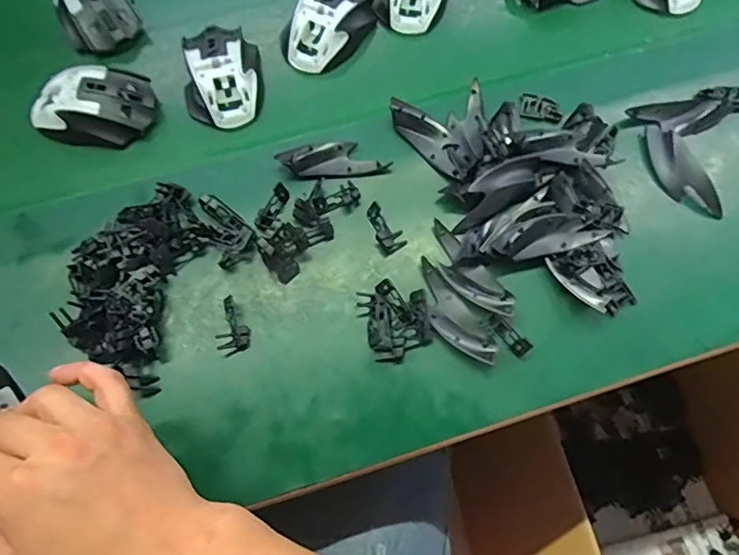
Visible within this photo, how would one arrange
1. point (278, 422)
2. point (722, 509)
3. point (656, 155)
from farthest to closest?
1. point (722, 509)
2. point (656, 155)
3. point (278, 422)

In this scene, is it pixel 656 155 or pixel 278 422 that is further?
pixel 656 155

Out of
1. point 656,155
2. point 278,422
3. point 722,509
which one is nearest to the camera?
point 278,422

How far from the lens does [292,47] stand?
21.27 inches

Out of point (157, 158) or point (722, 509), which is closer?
point (157, 158)

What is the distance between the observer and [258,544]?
12.34 inches

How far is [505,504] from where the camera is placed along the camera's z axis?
0.769m

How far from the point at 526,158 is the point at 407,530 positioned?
0.355 meters

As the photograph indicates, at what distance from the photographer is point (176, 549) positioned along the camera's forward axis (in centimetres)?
29.2

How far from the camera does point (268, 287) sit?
0.467 metres

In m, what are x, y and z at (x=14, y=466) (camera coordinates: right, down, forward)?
(-0.181, 0.096, 0.282)

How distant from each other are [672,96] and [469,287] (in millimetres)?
286

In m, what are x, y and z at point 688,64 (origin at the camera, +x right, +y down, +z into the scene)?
(0.315, -0.210, 0.545)

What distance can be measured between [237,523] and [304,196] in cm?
27.1

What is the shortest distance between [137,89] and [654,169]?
1.596 feet

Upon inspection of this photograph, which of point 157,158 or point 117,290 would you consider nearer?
point 117,290

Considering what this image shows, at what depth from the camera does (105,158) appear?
513mm

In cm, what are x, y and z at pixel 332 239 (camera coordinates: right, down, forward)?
(-3.3, -3.3, 48.3)

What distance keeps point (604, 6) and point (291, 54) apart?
0.336 metres

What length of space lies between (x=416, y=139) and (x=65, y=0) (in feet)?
1.207

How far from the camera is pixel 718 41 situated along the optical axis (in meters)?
0.555

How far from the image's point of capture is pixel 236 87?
0.513m

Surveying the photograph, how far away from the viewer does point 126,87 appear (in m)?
0.511
